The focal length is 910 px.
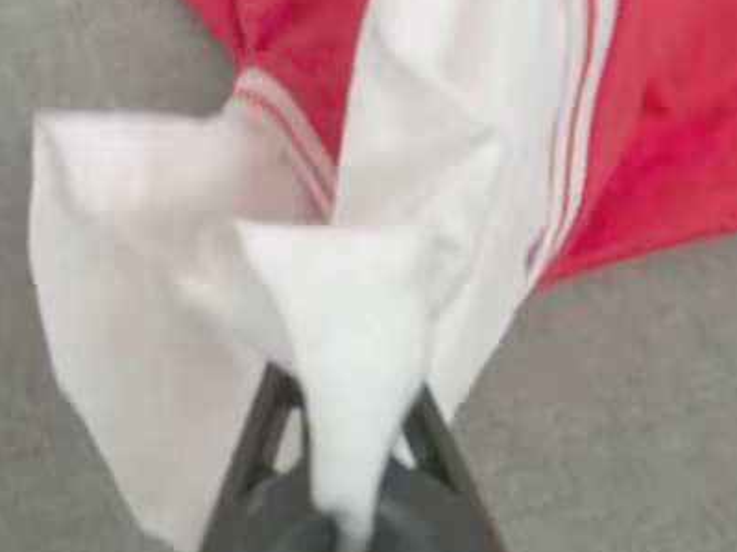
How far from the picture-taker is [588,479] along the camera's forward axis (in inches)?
7.80

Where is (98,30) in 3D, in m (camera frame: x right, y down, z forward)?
(-0.063, -0.057, 0.206)

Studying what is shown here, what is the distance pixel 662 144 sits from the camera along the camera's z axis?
0.209 metres

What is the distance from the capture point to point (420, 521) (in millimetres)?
74

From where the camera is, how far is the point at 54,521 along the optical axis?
176 mm

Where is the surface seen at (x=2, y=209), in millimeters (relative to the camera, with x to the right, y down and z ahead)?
(-78, -14, 190)

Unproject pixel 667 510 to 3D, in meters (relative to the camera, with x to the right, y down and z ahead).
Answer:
(0.065, 0.051, 0.200)

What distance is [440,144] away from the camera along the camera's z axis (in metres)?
0.110

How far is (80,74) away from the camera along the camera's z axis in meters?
0.202

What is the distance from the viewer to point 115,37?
8.10 inches

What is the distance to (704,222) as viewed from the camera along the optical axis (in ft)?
0.694

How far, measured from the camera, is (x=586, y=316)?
206 millimetres
